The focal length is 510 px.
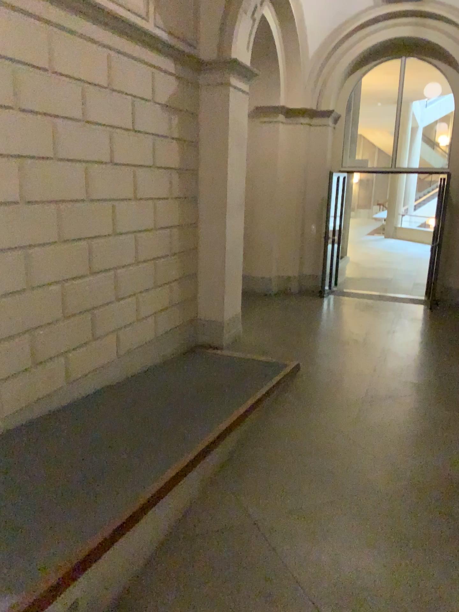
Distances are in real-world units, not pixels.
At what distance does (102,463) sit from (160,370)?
1886 mm

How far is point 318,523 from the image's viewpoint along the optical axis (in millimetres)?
2928

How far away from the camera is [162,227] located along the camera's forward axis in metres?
4.98

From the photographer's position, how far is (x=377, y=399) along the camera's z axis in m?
4.60

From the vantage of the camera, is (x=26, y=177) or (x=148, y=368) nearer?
(x=26, y=177)

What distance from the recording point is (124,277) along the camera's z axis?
445 centimetres

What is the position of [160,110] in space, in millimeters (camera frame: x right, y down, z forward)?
(-662, -1828, 4793)

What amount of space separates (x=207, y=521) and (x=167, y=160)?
340 cm

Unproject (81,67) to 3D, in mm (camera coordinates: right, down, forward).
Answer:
(-1067, -1696, 3641)

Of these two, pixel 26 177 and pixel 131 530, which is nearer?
pixel 131 530

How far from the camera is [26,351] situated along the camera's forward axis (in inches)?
135

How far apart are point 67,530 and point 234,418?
1.74 metres

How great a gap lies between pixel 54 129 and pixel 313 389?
310cm

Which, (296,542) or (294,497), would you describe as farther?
(294,497)

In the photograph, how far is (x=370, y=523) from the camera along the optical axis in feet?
9.66

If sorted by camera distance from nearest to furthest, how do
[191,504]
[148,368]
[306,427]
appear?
[191,504] → [306,427] → [148,368]

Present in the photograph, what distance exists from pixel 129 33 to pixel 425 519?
417 centimetres

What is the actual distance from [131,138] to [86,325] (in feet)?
5.38

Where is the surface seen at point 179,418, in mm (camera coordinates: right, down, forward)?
(-375, 837, 3734)

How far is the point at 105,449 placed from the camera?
315 cm

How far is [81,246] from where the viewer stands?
12.6 feet

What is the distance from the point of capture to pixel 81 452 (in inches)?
122

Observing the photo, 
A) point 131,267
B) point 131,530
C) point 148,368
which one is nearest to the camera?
point 131,530
